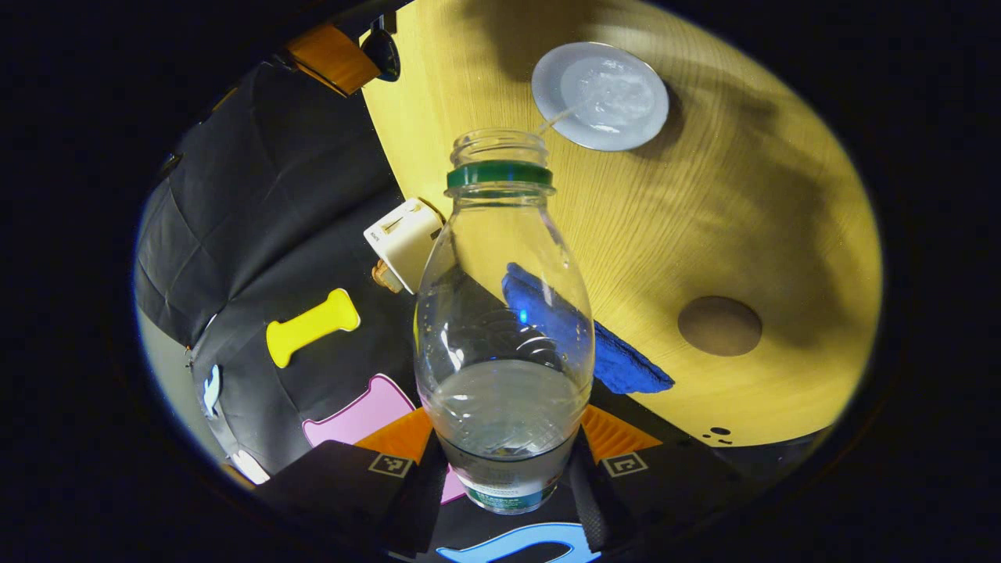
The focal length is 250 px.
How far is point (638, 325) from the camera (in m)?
0.260
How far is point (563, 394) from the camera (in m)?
0.077
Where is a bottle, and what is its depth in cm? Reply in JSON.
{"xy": [502, 315], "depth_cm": 7.3}
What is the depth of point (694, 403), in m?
0.247
